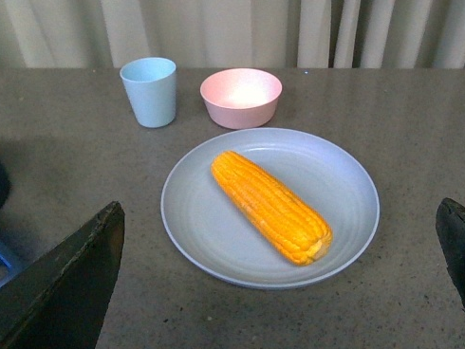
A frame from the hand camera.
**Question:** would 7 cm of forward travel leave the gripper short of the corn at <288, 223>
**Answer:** Yes

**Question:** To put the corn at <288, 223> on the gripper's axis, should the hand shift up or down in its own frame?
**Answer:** Down

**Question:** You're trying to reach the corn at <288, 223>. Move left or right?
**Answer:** Right

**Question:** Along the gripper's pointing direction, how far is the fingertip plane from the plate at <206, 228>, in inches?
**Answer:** Approx. 8.0 in

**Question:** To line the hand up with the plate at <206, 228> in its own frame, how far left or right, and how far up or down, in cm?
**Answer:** 5.1 cm to the left, then 21.1 cm down

